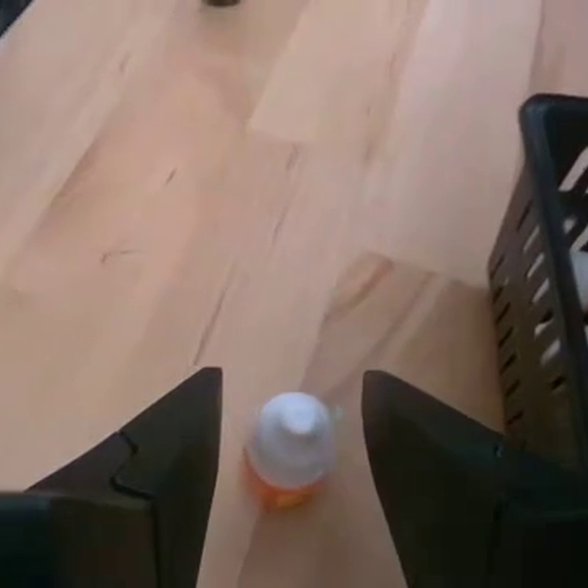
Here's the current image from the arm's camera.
Query: In the gripper's frame of reference, is the bottle at (288, 451) up or down from the jaws' axis, and how much?
Result: down 0.003 m
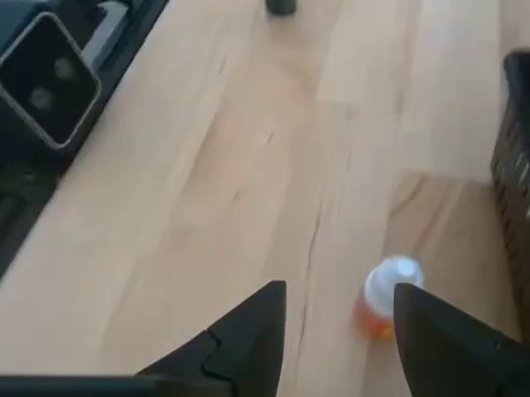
Query: In the gripper's frame of reference, is the orange bottle at (383, 297) up or down from the jaws' axis, and how much?
Result: down 0.007 m
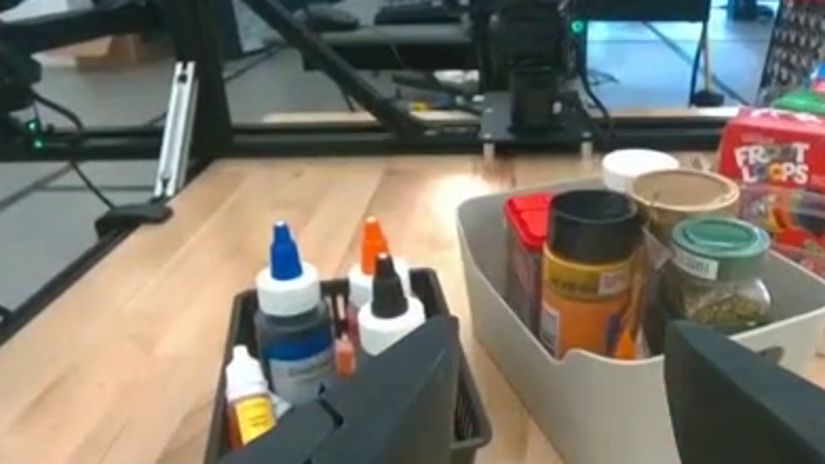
Query: In the gripper's frame of reference, is the grey bin at (570, 422) up or down from the jaws' axis, and how much?
Result: down 0.140 m
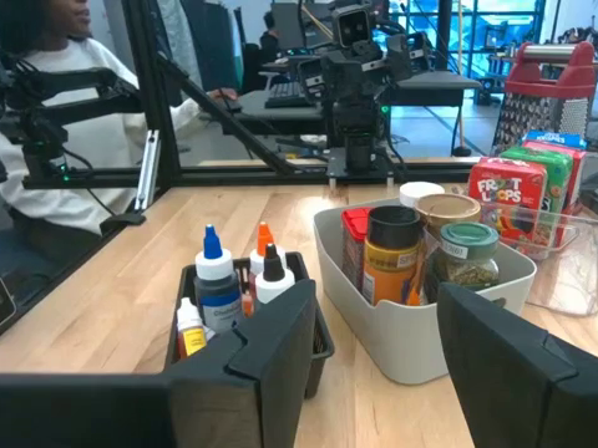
Query: In the gripper's frame of reference, is the grey tray at (386, 336) up or down from the jaws' axis, and how much?
Result: down 0.130 m
